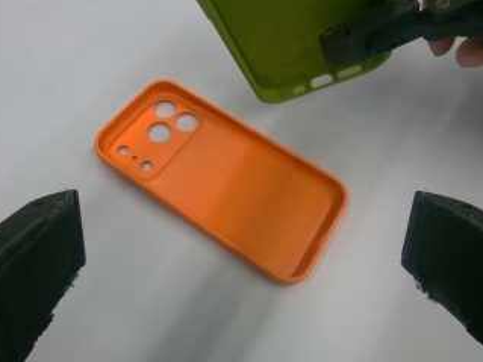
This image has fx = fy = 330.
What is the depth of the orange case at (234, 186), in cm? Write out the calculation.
Actual size ≈ 15.7 cm
Opposite edges: (117, 116), (326, 242)
Size in pixels = √((326 − 117)² + (242 − 116)²) = 244 px
Distance from the camera = focal length × actual size / size in pixels = 330 × 15.7 / 244 = 21.2 cm
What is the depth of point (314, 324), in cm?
17.8
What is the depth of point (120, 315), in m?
0.178
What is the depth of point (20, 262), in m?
0.062
